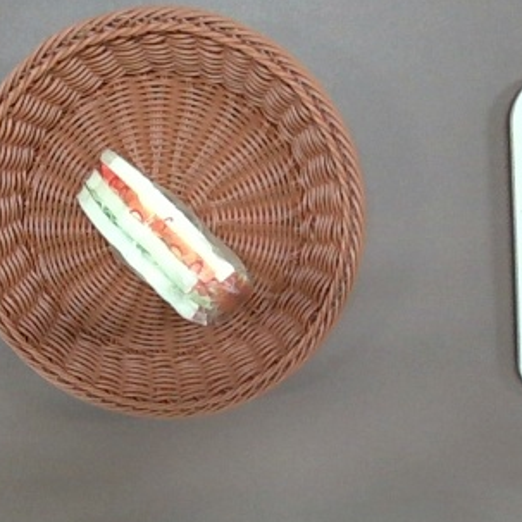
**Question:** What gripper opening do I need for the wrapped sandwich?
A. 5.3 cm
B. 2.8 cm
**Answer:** A

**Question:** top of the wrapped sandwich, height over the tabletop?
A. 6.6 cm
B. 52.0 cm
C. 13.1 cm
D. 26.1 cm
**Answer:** C

